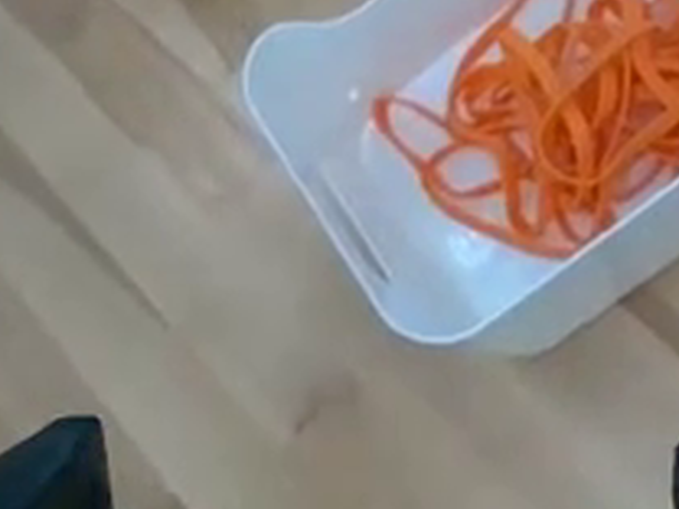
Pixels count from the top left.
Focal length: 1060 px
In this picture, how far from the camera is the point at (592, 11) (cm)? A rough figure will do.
about 40 cm

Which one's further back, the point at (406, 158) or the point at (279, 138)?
the point at (406, 158)

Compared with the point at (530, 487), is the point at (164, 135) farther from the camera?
yes

